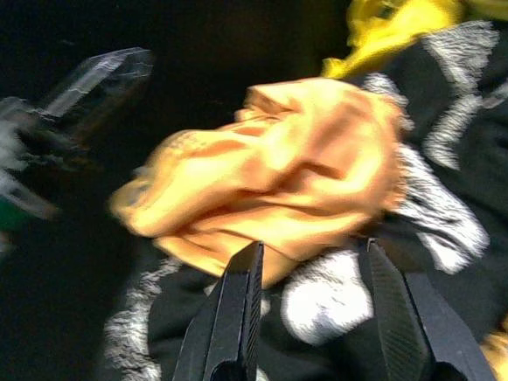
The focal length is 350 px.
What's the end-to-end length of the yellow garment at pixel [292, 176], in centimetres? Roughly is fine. 16 centimetres
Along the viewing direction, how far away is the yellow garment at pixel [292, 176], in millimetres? 179 millimetres
